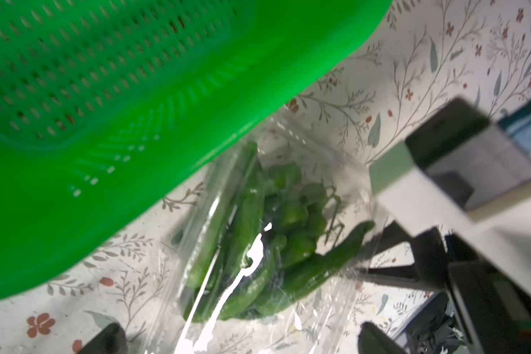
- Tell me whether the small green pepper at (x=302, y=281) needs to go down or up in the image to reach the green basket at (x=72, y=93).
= up
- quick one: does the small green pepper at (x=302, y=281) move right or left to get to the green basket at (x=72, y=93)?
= left
